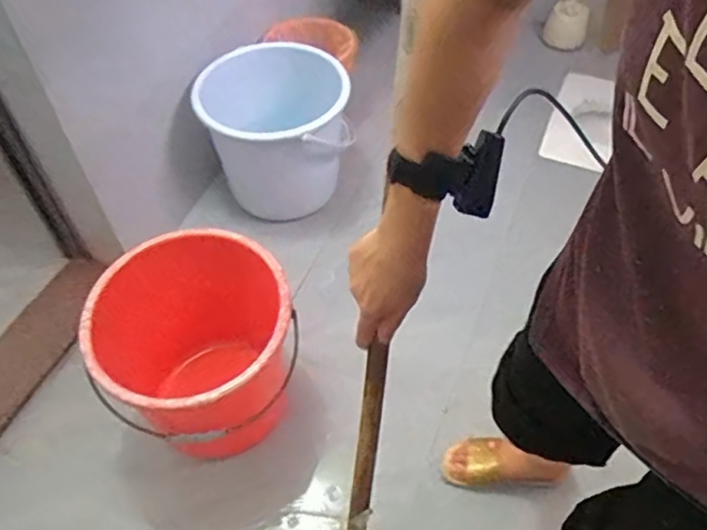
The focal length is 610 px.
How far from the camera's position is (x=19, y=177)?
135.3 centimetres

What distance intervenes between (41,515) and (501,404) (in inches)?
37.08

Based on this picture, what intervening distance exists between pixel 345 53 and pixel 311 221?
0.520 m

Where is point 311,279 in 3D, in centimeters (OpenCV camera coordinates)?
(-10.2, 3.6, 148.9)

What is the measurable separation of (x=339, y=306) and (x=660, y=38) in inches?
49.16

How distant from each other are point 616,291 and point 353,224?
1267 millimetres

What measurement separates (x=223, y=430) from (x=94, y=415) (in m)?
0.432

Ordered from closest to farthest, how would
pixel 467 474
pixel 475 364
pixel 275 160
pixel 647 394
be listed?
pixel 647 394 → pixel 467 474 → pixel 475 364 → pixel 275 160

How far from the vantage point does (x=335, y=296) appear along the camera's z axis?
4.804 feet

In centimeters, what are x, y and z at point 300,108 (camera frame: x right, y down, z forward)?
(-13.1, -38.7, 151.8)

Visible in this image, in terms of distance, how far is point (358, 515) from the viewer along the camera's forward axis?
2.169 ft

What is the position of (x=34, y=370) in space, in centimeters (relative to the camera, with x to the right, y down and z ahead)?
(-67.5, 22.3, 130.7)

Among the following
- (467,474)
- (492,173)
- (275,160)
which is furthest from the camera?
(275,160)

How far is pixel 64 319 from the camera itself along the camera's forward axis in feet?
4.501

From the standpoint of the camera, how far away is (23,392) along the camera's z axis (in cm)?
128.3

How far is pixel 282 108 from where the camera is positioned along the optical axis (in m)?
1.492

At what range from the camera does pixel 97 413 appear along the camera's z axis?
1325 mm

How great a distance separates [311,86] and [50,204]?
697 millimetres

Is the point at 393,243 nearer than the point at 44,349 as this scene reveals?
Yes

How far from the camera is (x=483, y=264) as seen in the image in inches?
55.42

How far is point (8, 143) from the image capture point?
4.102 feet

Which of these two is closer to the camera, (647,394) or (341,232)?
(647,394)

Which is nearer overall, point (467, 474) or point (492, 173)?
point (492, 173)
